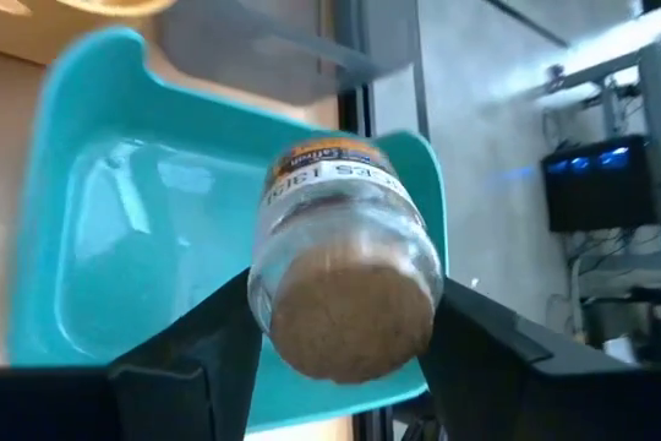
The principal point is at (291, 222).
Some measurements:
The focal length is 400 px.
1. Where does the cork stopper lie, in millimeters, relative to the point between the gripper's closed fingertips? Use camera axes x right, y down, z forward.
1, -2, -38
